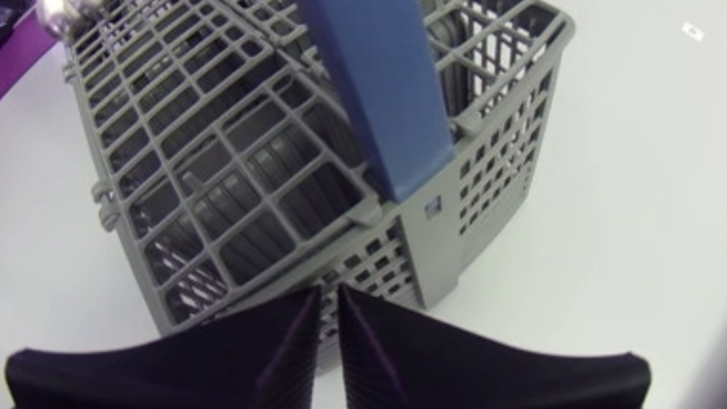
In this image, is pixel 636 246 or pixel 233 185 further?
pixel 636 246

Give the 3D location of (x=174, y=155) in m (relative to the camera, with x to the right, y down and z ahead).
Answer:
(-0.056, -0.014, 0.120)

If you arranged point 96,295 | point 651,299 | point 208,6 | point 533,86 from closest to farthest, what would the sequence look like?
1. point 533,86
2. point 208,6
3. point 651,299
4. point 96,295

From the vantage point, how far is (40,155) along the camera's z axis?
1.106 ft

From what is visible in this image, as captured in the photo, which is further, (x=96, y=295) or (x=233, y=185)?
(x=96, y=295)

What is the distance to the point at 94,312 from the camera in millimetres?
242

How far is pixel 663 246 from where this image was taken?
18.9 cm

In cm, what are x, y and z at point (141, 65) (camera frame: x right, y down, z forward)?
(-8.3, -5.2, 14.2)

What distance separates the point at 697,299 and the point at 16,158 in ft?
1.89

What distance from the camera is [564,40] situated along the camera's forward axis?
10.9cm

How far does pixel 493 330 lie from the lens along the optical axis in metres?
0.19

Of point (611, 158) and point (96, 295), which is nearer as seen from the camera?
point (611, 158)

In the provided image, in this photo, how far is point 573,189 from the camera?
0.21m

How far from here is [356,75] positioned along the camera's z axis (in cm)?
7.0

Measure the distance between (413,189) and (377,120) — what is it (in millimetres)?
24

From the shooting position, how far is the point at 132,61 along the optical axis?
0.14m

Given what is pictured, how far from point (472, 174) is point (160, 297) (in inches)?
3.43

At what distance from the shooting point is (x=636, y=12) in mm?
263

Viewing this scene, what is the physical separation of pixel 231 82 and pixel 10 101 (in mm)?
521

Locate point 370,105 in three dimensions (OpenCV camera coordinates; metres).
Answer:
(0.001, -0.017, 0.074)

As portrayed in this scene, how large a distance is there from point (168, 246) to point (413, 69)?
79mm

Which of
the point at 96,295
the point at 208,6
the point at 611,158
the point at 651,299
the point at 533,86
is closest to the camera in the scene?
the point at 533,86

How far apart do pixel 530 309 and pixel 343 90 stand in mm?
163
